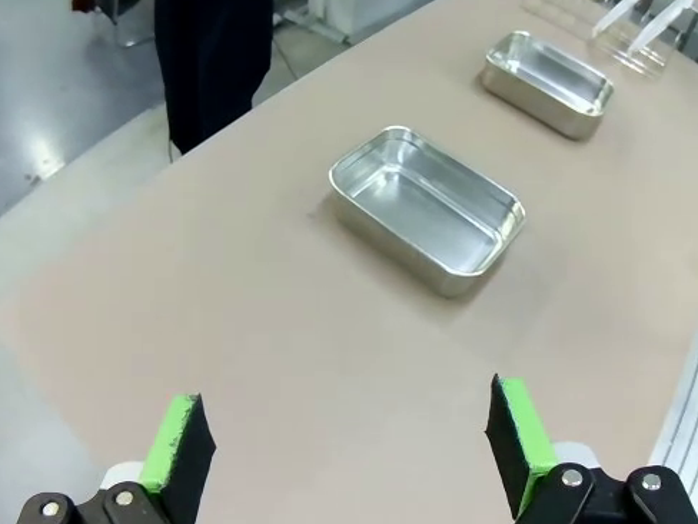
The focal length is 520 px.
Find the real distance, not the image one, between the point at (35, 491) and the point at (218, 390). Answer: Approx. 107.7cm
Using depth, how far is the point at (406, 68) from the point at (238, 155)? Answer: Approx. 29.5cm
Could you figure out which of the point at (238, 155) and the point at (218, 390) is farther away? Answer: The point at (238, 155)
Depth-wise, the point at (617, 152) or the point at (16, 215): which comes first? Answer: The point at (617, 152)
